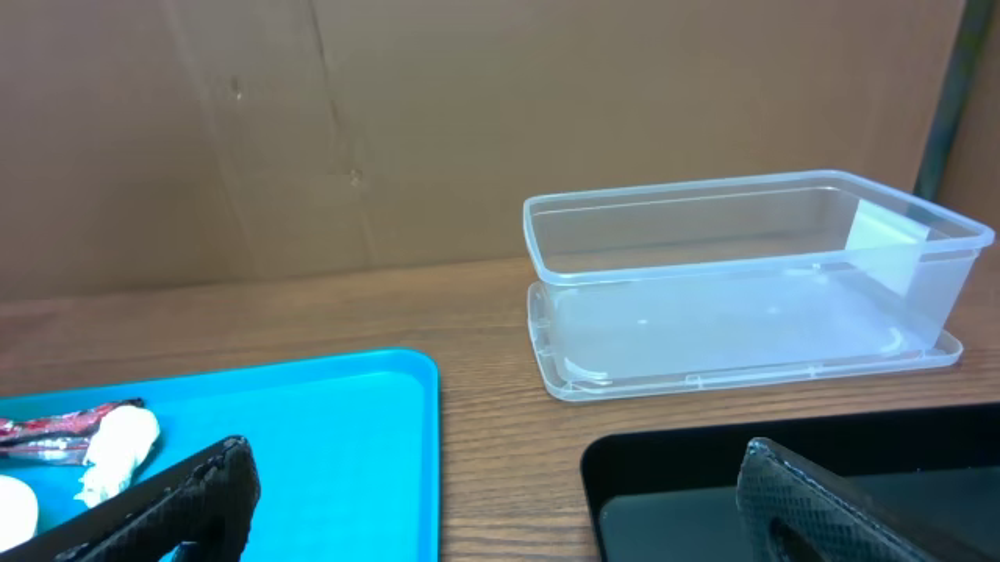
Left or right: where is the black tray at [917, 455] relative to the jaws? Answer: right
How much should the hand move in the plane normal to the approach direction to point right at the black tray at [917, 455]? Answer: right 248 mm and down 146 mm
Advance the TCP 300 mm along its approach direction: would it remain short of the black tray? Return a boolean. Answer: false
